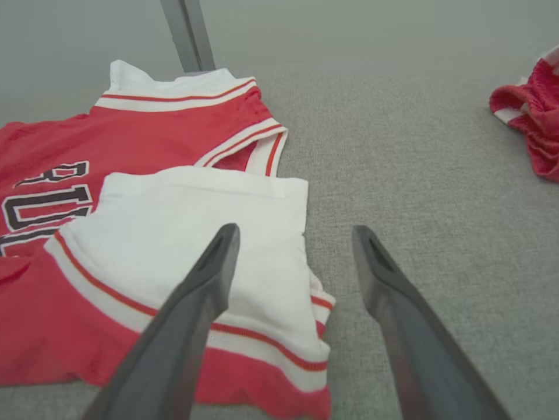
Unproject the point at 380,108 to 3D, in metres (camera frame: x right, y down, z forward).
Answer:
(0.091, -0.091, 0.255)

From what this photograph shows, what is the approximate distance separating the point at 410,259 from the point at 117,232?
162 mm

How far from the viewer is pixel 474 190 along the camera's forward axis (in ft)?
0.589

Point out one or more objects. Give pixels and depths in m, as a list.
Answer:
- white sleeve [192, 233]: 0.162 m

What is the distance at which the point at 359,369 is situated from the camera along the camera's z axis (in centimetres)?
12.3

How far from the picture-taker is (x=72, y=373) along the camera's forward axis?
129 mm

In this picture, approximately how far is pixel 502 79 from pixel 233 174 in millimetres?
306

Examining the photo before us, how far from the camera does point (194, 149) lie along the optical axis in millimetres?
220

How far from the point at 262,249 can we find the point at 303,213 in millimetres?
37

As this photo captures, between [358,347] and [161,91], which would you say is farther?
[161,91]

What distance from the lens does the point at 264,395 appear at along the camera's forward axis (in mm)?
116

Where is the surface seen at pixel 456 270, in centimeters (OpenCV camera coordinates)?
(9.2, 3.2, 14.6)

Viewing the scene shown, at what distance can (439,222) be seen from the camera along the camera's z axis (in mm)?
166

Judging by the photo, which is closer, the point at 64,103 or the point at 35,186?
the point at 35,186

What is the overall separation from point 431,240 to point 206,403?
0.138m

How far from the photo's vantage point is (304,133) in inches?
9.27

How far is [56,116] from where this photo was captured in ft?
1.031

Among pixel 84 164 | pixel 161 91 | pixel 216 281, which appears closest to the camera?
pixel 216 281
